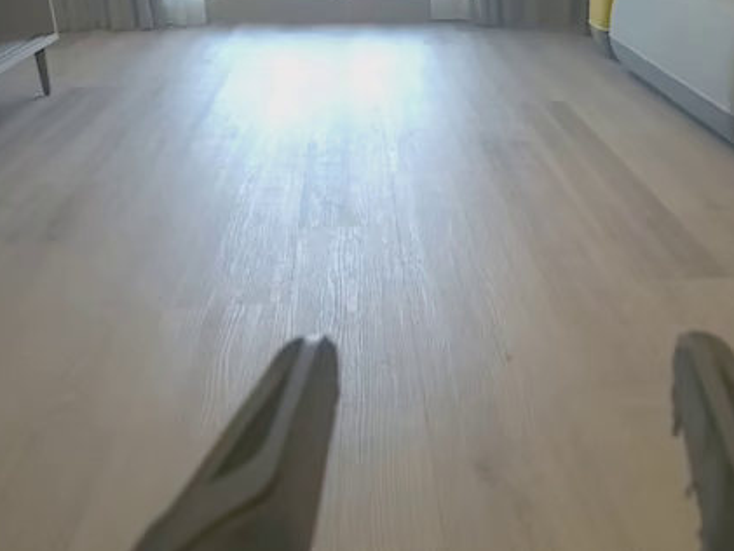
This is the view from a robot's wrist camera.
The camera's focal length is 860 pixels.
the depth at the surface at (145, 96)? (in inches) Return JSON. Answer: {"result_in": 96.9}
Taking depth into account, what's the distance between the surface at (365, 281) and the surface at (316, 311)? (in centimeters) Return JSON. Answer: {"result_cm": 11.2}
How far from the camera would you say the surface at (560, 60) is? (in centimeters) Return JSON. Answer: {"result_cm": 275.8}
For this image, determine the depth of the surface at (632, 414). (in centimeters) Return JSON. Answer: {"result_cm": 99.3}
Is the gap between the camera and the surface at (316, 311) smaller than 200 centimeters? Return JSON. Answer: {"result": true}
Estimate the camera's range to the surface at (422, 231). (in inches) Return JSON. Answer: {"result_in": 60.5}
